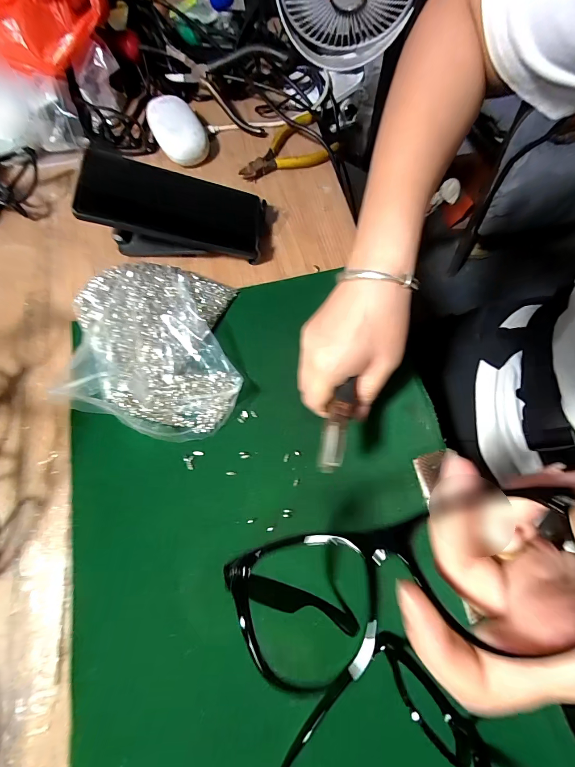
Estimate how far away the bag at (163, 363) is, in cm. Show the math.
Edge pixels: (63, 385), (243, 383)
Actual span: about 16.4 cm
Apparent span = sqrt((243 - 63)^2 + (385 - 383)^2) = 180 px
Focal length: about 330 px
Distance = focal length * actual span / apparent span = 330 * 16.4 / 180 = 30.1 cm
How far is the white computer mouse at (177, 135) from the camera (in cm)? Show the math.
Edge pixels: (154, 97), (200, 164)
Actual span: about 9.6 cm
Apparent span = sqrt((200 - 154)^2 + (164 - 97)^2) = 81 px
Distance = focal length * actual span / apparent span = 330 * 9.6 / 81 = 39.1 cm
